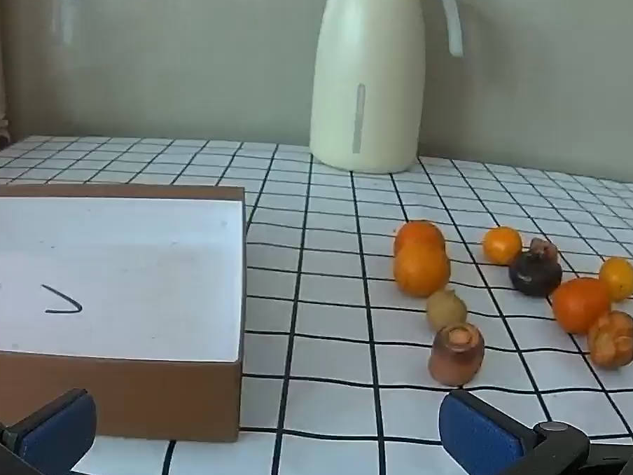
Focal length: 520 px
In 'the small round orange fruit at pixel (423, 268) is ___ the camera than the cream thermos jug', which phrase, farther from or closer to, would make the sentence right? closer to
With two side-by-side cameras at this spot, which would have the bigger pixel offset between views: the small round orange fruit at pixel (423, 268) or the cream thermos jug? the small round orange fruit
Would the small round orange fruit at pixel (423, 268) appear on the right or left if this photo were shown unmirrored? right
